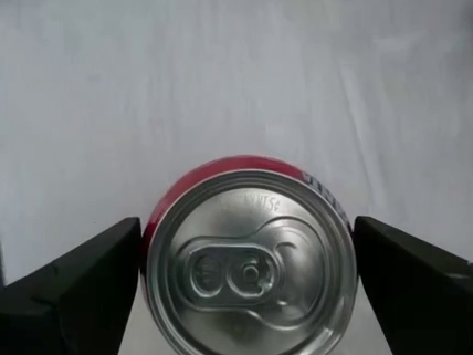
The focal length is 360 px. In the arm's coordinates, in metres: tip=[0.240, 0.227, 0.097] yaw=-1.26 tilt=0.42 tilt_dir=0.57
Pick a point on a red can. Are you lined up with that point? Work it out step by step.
Red can: at (251, 265)
Going straight down, the gripper lands at: (252, 235)
Error right in the image ≈ 0.000 m
Error up in the image ≈ -0.005 m
Image right, in the arm's axes = (cos(yaw), sin(yaw)) = (cos(-1.26), sin(-1.26)) = (0.306, -0.952)
Image up, in the arm's axes = (-sin(yaw), cos(yaw)) = (0.952, 0.306)
Move = error right × image right + error up × image up = 0.000 × (0.306, -0.952) + (-0.005) × (0.952, 0.306) = (-0.005, -0.002) m
Goal = tip + move = (0.240, 0.227) + (-0.005, -0.002) = (0.235, 0.225) m
Length of the move = √((-0.005)² + (-0.002)²) = 0.005 m
Lined up (within 0.02 m)? 0.005 < 0.02, so yes
